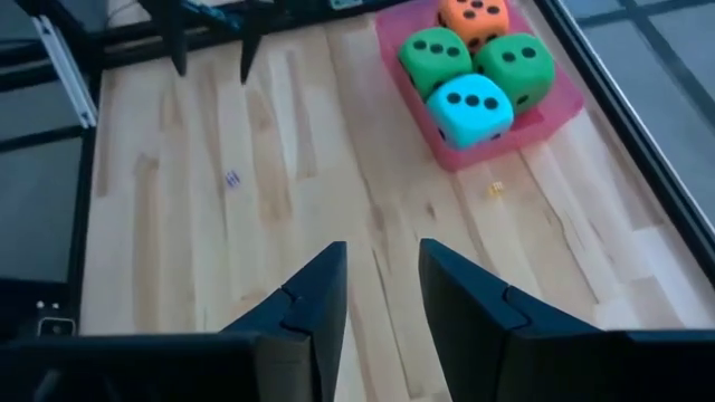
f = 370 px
The teal die at (472, 108) and the orange die at (473, 17) are 15.0 cm apart.
From where the picture was taken, the green die at (514, 67) is about 44.2 cm away.
The real width of the green die at (514, 67) is roughly 9.8 cm.
